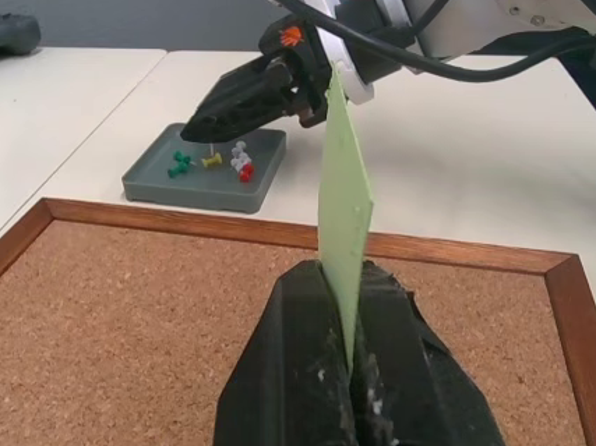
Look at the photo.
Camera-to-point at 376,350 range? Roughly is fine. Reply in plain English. Depth: 0.07 m.
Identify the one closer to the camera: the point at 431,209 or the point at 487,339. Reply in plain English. It's the point at 487,339.
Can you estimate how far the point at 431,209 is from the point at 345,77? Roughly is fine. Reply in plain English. Roughly 0.09 m in a straight line.
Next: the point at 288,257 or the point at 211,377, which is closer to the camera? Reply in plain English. The point at 211,377.
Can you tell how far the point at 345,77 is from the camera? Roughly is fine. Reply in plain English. It's about 0.31 m away.
